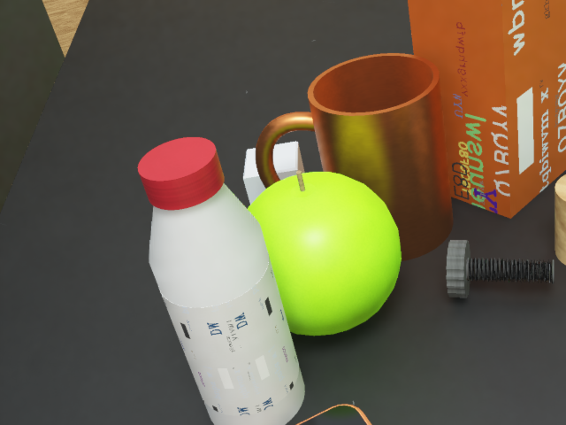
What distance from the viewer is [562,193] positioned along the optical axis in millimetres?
370

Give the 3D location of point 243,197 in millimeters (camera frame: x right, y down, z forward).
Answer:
(-26, -10, 501)

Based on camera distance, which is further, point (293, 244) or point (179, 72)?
point (179, 72)

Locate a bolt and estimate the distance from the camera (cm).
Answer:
[488,269], 37.2 cm

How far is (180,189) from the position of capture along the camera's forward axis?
274 millimetres

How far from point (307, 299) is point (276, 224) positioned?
37mm

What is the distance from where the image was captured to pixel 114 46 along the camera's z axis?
2.565ft

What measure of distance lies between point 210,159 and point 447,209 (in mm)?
182

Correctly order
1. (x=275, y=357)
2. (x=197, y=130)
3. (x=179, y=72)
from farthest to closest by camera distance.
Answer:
(x=179, y=72) → (x=197, y=130) → (x=275, y=357)

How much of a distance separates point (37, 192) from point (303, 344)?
10.94 inches

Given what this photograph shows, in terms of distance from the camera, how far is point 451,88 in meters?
0.406

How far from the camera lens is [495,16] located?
0.361 metres

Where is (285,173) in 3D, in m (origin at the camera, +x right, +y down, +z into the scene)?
(0.001, -0.024, 0.454)

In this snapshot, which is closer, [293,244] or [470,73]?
[293,244]

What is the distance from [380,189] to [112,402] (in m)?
0.171

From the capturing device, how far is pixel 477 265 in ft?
1.224

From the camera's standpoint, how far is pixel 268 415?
33.3cm

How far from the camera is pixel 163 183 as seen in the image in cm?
27.2
